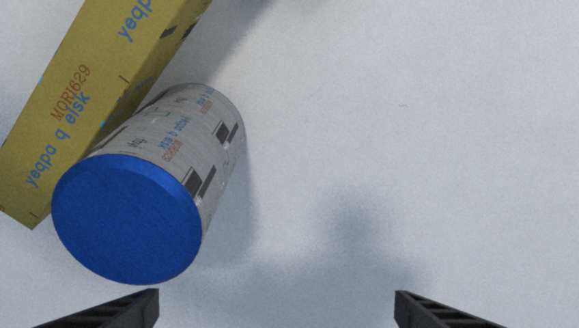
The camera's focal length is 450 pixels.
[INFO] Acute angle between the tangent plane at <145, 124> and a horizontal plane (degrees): 90°
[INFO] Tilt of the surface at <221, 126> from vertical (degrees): 0°
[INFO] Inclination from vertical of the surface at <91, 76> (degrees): 90°
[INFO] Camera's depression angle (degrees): 65°
